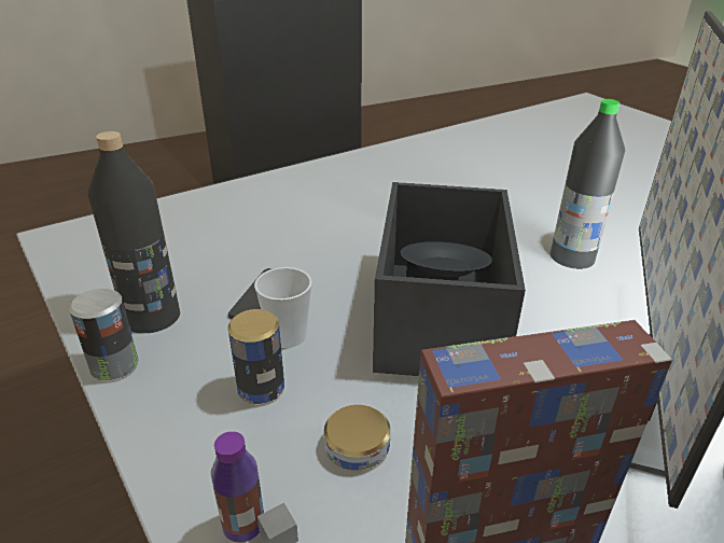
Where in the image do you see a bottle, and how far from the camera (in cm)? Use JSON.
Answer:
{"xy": [588, 190], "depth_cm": 102.9}

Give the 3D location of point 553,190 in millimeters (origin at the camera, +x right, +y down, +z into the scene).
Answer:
(459, -195, 1402)

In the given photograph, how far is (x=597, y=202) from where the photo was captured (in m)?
1.038

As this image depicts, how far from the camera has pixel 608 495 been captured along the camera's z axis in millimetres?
555

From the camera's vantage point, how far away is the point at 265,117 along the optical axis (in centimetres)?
233.3

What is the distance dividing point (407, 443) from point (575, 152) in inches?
23.28

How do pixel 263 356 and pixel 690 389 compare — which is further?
pixel 263 356

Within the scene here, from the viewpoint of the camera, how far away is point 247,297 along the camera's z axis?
102.5cm

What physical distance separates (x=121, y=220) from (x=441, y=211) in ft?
1.696

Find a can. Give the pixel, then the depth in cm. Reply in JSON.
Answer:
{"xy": [256, 356], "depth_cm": 77.9}

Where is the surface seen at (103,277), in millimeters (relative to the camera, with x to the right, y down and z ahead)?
(-460, 11, 1088)

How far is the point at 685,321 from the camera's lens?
23.19 inches

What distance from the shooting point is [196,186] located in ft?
9.143

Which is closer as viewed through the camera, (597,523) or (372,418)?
(597,523)

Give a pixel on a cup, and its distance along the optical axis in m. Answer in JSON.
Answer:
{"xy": [290, 307], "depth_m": 0.876}

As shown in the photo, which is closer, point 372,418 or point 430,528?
point 430,528

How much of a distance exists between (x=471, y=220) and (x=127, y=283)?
1.879 feet

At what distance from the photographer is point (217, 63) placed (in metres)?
2.166

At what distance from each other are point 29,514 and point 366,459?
106.3 cm

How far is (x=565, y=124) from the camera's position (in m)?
1.776
